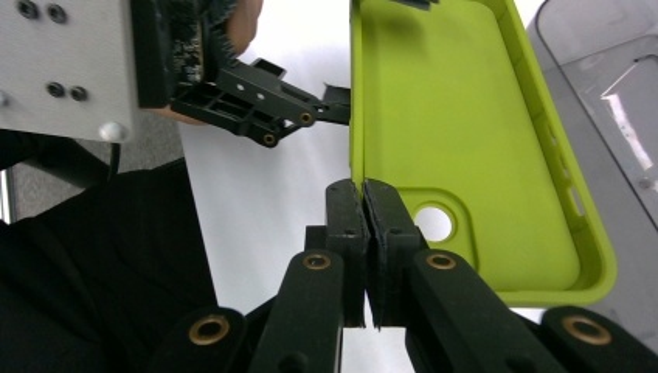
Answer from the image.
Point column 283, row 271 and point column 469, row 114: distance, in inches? Roughly 6.8 in.
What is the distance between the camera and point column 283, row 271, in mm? Approximately 264 mm.
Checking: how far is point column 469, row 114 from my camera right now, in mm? Point column 469, row 114 sits about 186 mm away.
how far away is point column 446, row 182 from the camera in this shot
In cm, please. Roughly 16.5 cm from the viewpoint.
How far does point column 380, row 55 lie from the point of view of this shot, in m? It's 0.198 m away.
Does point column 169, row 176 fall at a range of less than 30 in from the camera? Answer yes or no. yes
